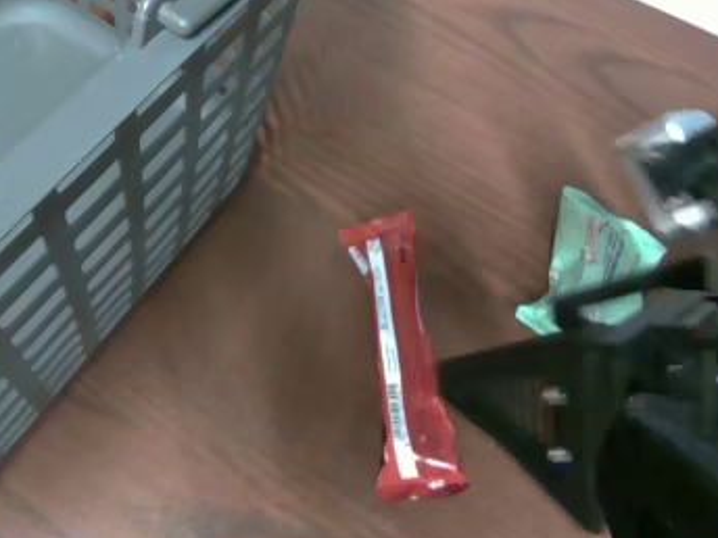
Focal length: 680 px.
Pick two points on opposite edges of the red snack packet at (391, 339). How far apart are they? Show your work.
Actual span: about 17.0 cm
Endpoints: (368, 224), (423, 498)
Span in pixels = sqrt((423 - 368)^2 + (498 - 224)^2) = 279 px
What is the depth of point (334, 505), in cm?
38.6
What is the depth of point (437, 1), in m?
0.588
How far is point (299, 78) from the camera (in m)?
0.531
